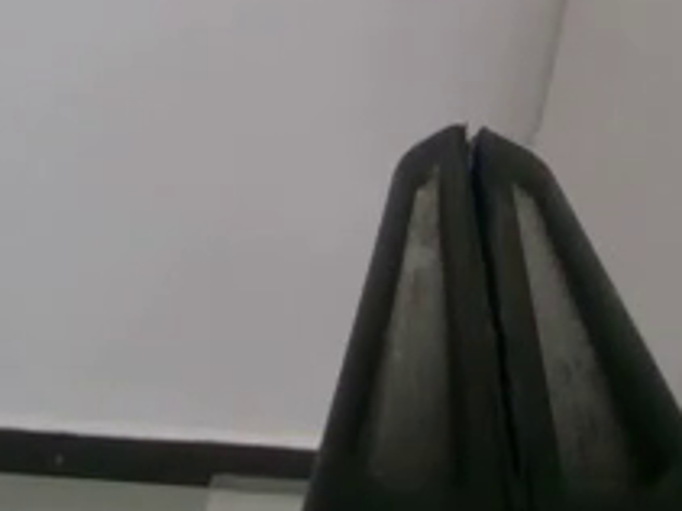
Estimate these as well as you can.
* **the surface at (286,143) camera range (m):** 0.603
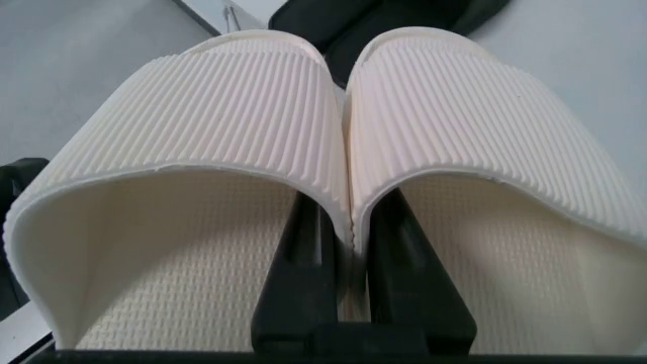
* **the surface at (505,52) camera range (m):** 0.333
